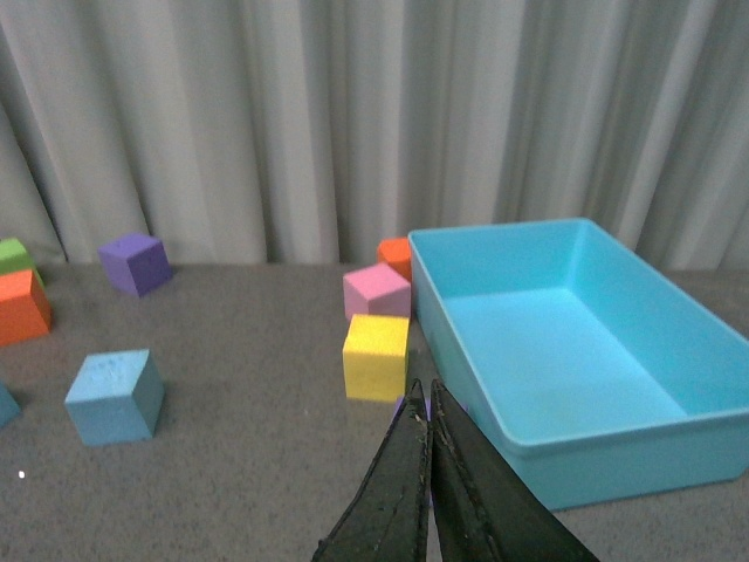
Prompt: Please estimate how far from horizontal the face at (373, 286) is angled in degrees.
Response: 1

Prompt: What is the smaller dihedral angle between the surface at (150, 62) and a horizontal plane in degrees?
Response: 88

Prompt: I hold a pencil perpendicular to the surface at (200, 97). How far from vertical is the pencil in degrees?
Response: 89

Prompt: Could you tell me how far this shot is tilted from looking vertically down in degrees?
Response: 59

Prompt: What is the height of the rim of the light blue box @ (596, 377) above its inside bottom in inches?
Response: 4

